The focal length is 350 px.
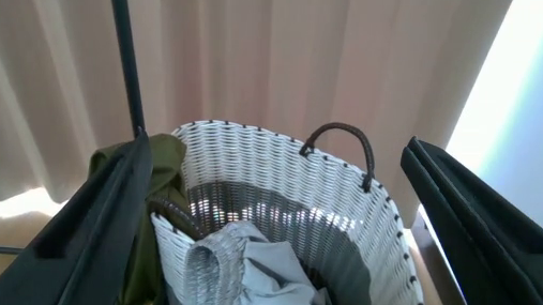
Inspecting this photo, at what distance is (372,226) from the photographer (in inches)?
22.44

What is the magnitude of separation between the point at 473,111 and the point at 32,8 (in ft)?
3.39

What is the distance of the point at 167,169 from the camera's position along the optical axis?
45.2cm

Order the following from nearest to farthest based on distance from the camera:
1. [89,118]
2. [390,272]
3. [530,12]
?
[390,272]
[530,12]
[89,118]

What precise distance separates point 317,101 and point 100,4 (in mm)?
585

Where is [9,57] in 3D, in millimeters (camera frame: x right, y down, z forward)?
(-642, -234, 822)

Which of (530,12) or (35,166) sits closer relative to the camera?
(530,12)

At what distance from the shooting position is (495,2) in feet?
2.41

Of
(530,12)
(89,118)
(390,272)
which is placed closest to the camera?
(390,272)

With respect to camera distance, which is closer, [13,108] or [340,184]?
[340,184]

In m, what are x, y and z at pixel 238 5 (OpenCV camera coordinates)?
(-0.078, -0.344, 0.826)

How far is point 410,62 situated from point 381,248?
1.687ft

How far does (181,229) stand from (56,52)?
65.2cm

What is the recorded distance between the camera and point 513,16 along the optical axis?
0.73 metres

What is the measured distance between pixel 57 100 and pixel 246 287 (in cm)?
81.6

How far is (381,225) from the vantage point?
54.1 centimetres

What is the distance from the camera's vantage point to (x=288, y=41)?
2.903 ft

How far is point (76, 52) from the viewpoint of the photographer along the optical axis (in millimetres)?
831

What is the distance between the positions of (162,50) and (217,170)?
338 mm

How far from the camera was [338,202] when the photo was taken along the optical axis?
63.1cm

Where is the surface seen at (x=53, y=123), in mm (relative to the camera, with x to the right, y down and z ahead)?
(-606, -81, 937)

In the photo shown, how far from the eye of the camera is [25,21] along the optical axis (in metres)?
0.78

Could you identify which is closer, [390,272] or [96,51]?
[390,272]
